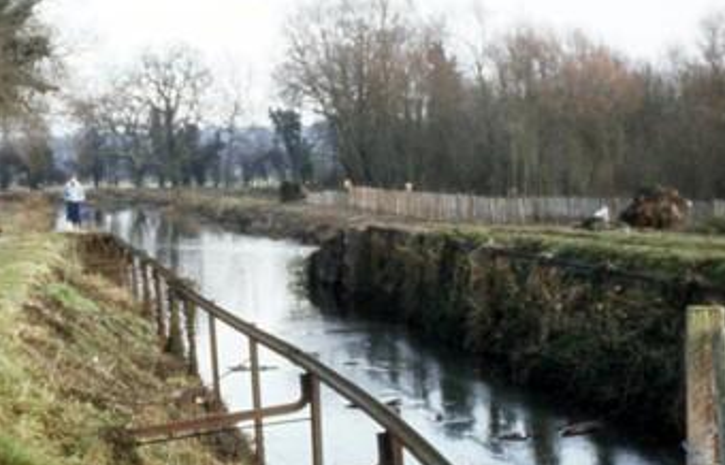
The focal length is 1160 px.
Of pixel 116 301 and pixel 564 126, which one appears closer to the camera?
pixel 116 301

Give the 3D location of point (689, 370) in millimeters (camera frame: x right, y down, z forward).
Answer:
(1213, 512, 4373)

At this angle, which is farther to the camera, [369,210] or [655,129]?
[369,210]

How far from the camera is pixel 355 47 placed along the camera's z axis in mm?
72321

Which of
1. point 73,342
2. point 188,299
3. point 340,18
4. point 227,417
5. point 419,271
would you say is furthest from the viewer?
point 340,18

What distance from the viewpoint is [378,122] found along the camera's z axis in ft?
227

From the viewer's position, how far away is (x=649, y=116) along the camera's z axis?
166 feet

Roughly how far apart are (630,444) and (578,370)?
12.0 ft

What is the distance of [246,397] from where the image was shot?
19.5 m

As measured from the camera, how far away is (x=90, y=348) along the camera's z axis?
15.9 metres

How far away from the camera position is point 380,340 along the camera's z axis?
28141mm

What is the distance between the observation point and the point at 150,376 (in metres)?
16.9

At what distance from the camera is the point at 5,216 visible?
5190 centimetres

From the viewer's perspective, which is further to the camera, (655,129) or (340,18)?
(340,18)

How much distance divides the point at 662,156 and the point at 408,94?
23302 millimetres

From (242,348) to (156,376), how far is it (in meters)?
7.95

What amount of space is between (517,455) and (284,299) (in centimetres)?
1812

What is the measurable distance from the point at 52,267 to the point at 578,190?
33005 mm

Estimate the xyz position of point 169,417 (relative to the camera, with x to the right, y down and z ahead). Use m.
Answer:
(-2.32, 2.22, 13.80)

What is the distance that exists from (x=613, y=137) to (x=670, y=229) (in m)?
18.1

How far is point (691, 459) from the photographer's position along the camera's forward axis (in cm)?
444

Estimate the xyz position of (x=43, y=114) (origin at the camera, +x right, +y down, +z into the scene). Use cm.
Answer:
(-1252, -466, 4538)

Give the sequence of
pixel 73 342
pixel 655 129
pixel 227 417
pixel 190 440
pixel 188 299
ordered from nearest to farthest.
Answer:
1. pixel 227 417
2. pixel 190 440
3. pixel 73 342
4. pixel 188 299
5. pixel 655 129
